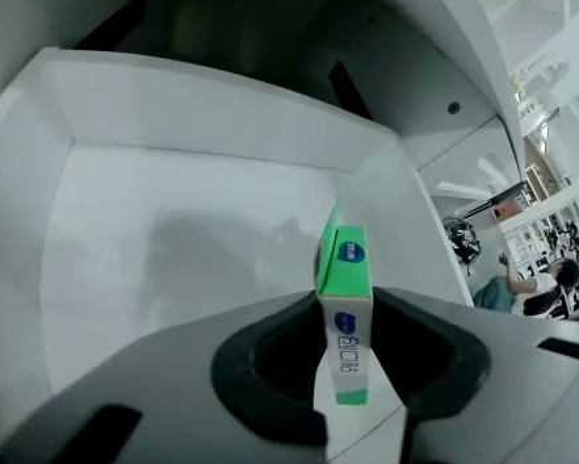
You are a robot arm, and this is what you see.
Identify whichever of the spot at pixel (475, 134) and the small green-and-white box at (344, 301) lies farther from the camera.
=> the spot at pixel (475, 134)
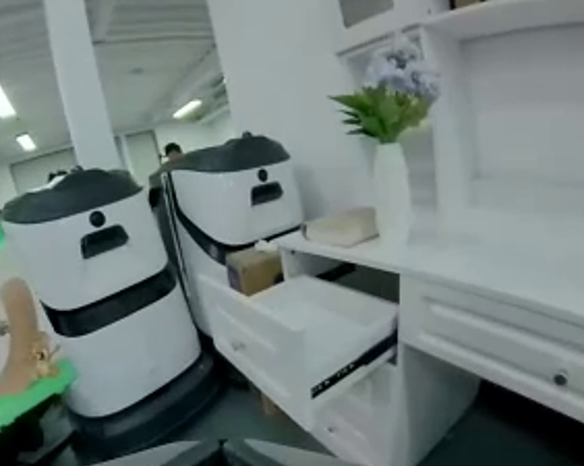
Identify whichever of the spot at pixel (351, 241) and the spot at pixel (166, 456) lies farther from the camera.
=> the spot at pixel (351, 241)
